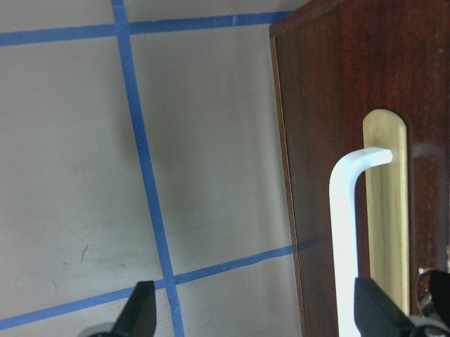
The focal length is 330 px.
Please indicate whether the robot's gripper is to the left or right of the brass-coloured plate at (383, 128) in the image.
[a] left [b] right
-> a
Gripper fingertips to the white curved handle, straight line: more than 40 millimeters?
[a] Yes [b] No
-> a
